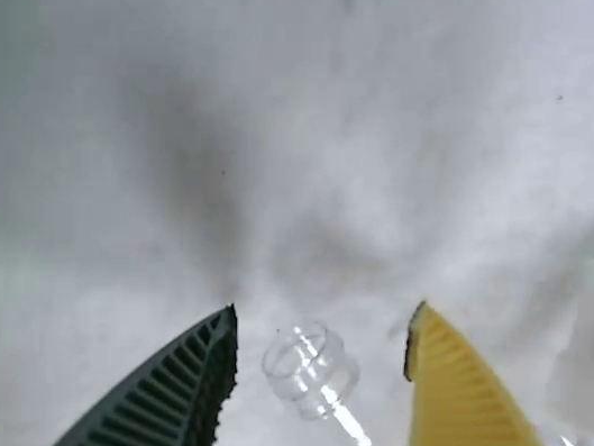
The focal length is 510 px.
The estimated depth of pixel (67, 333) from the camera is 138 mm.
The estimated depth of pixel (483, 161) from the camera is 131 mm.
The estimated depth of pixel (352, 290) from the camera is 140 mm.
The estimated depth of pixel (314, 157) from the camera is 127 mm.
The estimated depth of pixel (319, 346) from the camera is 145 mm.
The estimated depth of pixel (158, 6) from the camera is 113 mm.
